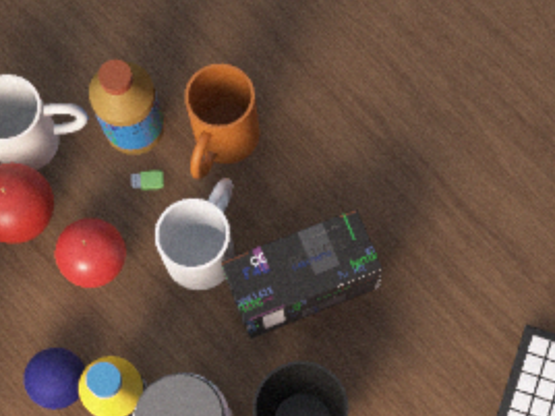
Q: Could you estimate how far the spot at pixel (313, 228) is from the camera? No need to be exact. Say it as you would aloud.
A: One hundred twenty-nine centimetres
Q: What depth does the camera see the mug at (220, 106) at? No need to be exact. Say it as you would aloud.
A: One hundred forty-one centimetres
Q: the depth at the spot at pixel (193, 210)? No need to be exact. Say it as you would aloud.
A: One hundred thirty-three centimetres
Q: For the log: distance between the spot at pixel (166, 245) and the mug at (220, 106)? No need to be exact. Say it as you would aloud.
A: Sixteen centimetres
Q: Check: the spot at pixel (27, 158) nearer than 80 centimetres to camera? Yes or no?
A: No
